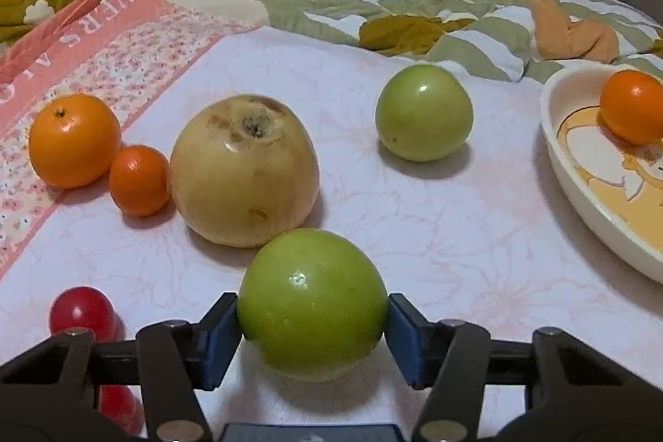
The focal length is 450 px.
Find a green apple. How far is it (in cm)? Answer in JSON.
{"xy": [311, 299], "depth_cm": 11.9}
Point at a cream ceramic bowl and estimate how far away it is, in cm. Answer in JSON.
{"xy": [569, 91], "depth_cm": 26.9}
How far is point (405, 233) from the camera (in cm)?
22.2
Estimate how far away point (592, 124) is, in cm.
27.2
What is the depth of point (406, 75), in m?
0.24
